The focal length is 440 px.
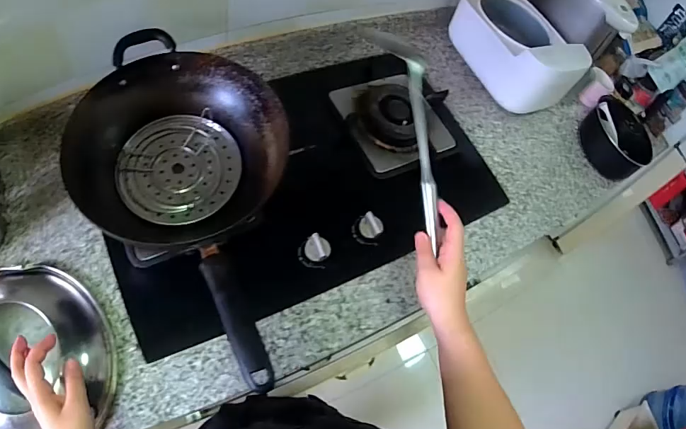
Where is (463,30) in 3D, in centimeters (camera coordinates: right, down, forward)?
(27.4, -39.9, 87.1)

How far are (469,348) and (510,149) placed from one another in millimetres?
566

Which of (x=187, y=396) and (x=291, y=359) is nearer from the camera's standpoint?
(x=187, y=396)

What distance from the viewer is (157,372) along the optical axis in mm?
548

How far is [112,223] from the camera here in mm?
474

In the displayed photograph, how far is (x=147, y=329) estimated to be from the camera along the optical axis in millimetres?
565

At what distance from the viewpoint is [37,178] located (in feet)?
2.012

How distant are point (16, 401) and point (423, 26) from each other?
3.665ft

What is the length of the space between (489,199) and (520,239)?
0.097 m

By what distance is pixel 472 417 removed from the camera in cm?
40.2

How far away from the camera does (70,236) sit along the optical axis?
594 mm

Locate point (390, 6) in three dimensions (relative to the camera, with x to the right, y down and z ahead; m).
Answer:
(0.122, -0.476, 0.918)

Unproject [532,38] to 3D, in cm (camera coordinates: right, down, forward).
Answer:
(43.6, -39.0, 85.5)

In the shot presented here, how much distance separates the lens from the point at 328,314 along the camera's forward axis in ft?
2.121

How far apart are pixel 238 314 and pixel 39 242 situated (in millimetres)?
407

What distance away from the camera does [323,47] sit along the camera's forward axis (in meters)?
0.865

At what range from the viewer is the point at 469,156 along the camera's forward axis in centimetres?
84.6

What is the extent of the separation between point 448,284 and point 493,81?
1.873 feet

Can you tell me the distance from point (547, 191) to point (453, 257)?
502 millimetres
